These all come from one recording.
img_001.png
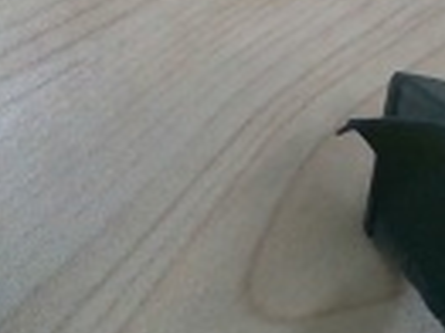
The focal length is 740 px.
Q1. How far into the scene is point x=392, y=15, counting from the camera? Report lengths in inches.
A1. Approx. 5.2 in

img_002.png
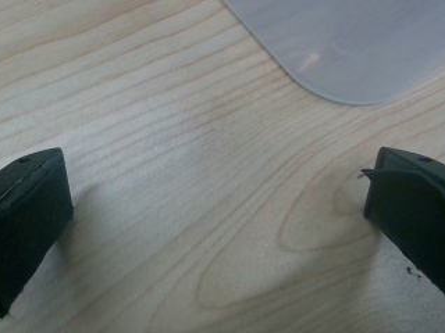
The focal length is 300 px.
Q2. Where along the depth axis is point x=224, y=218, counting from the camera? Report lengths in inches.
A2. Approx. 4.0 in

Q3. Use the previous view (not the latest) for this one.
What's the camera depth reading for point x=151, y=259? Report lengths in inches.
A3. Approx. 4.2 in

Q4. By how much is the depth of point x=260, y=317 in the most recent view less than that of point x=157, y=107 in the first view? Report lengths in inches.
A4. 1.0 in

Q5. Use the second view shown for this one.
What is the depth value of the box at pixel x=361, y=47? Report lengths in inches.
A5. Approx. 5.1 in

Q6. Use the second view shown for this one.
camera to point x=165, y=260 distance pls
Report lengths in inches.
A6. Approx. 3.7 in

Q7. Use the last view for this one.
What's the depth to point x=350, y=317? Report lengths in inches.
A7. Approx. 3.7 in

